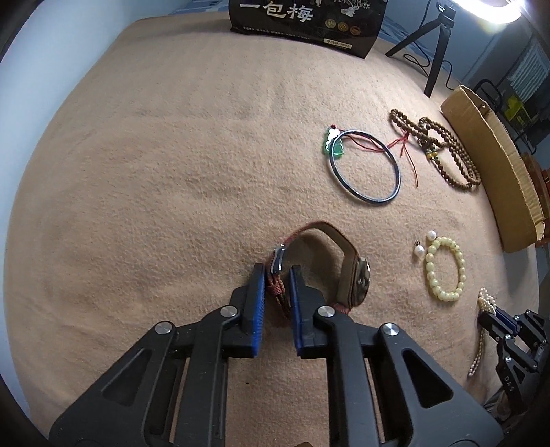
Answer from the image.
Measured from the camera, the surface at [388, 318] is 5 inches away.
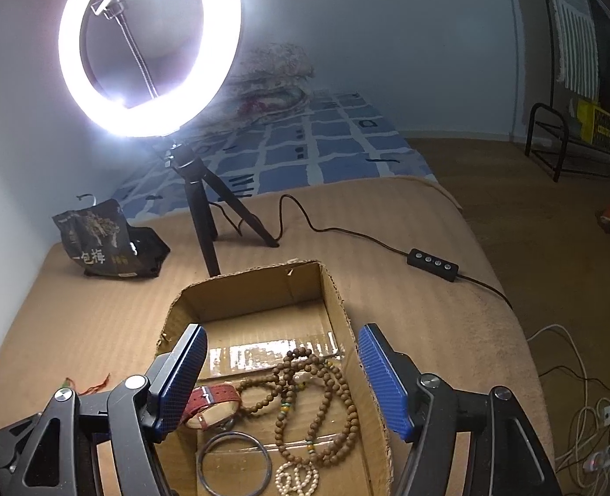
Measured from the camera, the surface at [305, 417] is 8 inches away.
